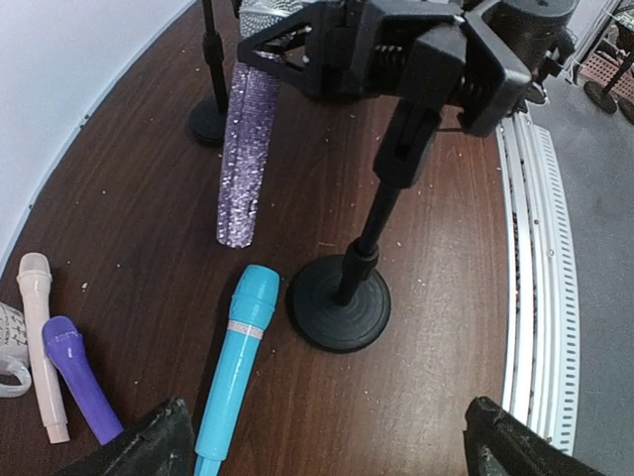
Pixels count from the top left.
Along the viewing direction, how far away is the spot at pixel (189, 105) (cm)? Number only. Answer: 47.5
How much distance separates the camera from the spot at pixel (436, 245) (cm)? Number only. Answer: 40.2
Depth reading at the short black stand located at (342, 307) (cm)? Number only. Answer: 34.3
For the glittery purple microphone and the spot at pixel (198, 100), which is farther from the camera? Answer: spot at pixel (198, 100)
